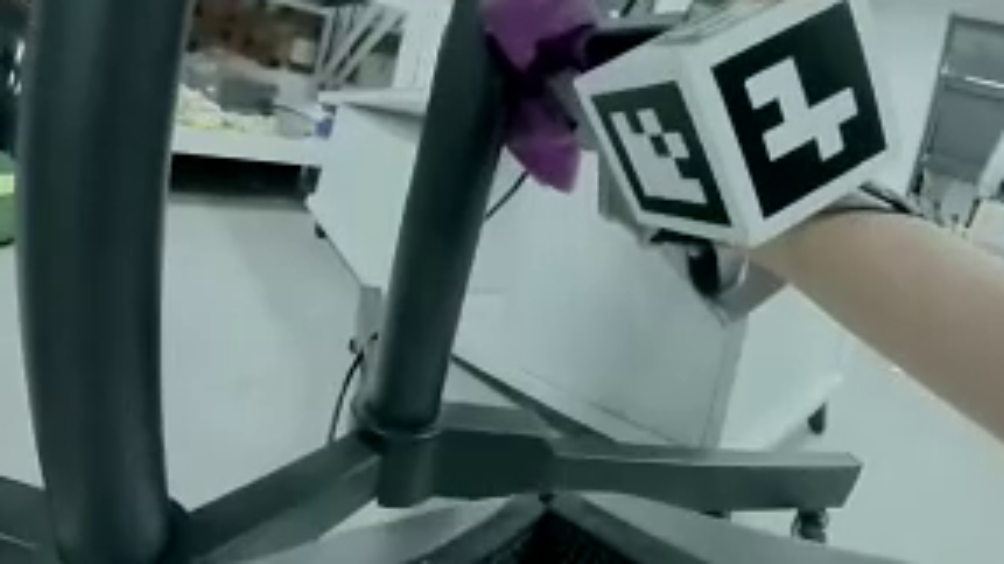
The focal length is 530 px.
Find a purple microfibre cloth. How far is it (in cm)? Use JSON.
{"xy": [536, 15], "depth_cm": 25.7}
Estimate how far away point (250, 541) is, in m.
0.228
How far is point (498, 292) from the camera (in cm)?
65.6
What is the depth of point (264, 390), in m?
0.542
